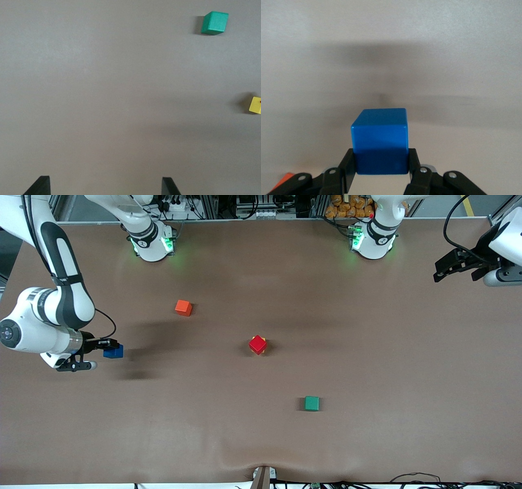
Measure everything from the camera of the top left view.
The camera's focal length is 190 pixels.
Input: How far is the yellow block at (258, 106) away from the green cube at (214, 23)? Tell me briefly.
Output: Around 30.3 cm.
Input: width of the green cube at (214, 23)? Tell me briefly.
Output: 6.6 cm or so.
